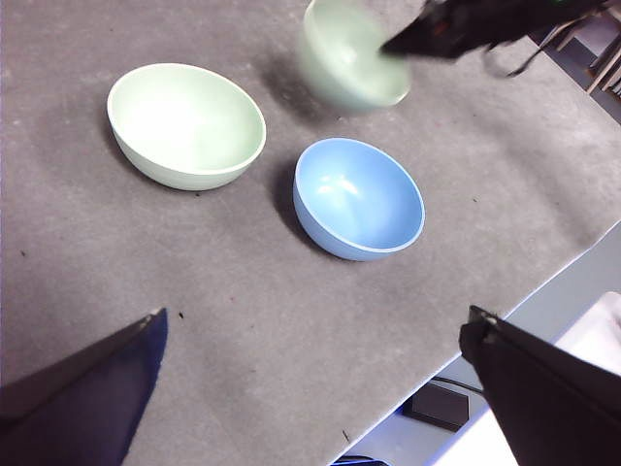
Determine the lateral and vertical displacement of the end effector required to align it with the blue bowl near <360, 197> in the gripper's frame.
right 4.7 centimeters / down 6.1 centimeters
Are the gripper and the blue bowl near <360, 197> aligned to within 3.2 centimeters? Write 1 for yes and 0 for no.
0
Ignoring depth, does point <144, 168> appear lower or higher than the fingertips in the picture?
higher
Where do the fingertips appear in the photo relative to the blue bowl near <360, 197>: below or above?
below
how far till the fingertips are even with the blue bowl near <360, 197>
35.5 centimeters
